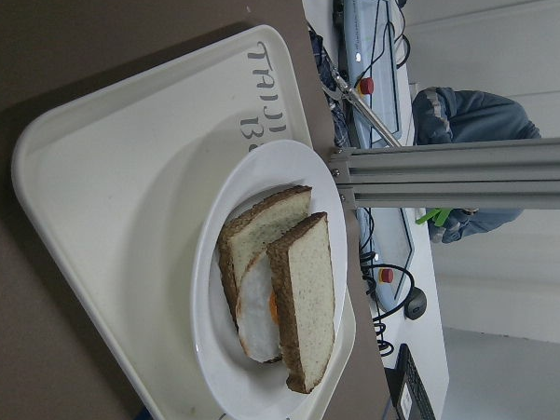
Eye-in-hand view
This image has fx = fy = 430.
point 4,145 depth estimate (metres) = 0.20
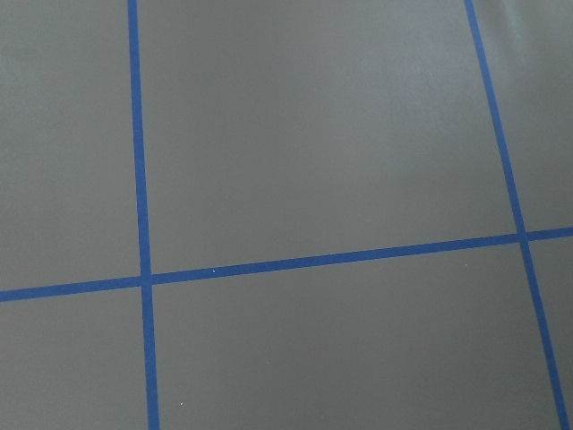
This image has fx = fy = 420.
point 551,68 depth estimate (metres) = 0.50
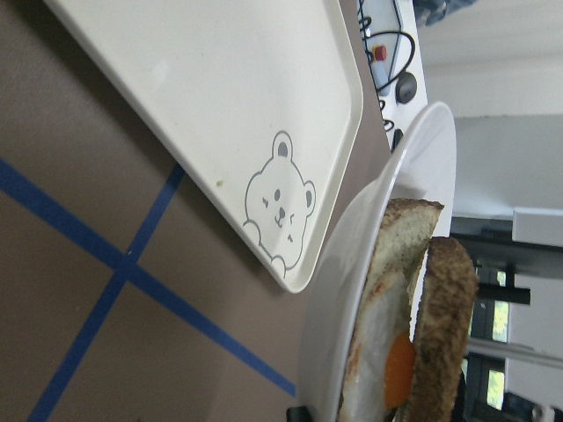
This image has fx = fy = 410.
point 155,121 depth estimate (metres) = 0.22
